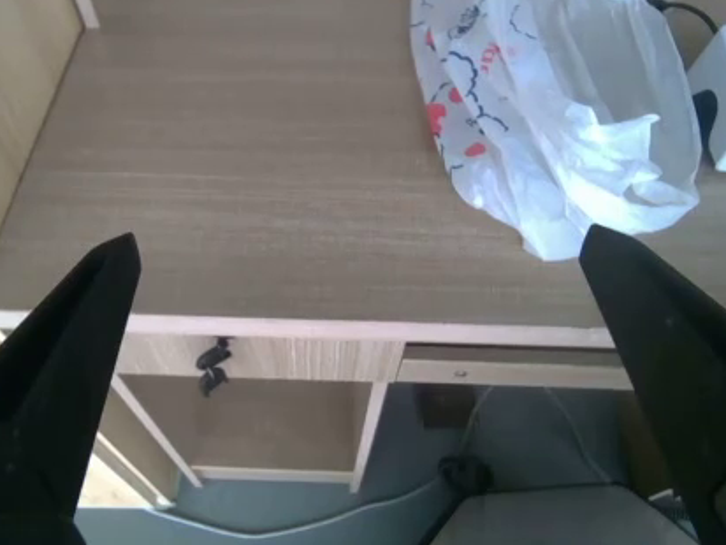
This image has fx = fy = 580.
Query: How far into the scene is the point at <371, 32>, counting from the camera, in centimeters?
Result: 57.4 cm
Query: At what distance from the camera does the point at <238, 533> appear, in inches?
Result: 37.2 in
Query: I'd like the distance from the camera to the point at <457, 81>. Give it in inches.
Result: 17.7 in
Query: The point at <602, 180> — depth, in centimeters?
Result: 35.3 cm
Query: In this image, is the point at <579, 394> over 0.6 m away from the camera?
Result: Yep
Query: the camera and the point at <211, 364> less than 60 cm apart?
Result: Yep
